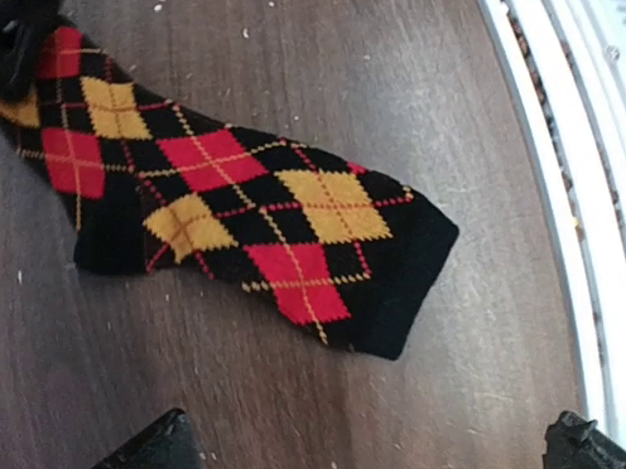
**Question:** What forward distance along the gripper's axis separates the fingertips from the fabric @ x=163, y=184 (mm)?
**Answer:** 114 mm

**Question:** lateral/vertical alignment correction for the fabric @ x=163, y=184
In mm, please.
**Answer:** 99 mm to the left, 26 mm up

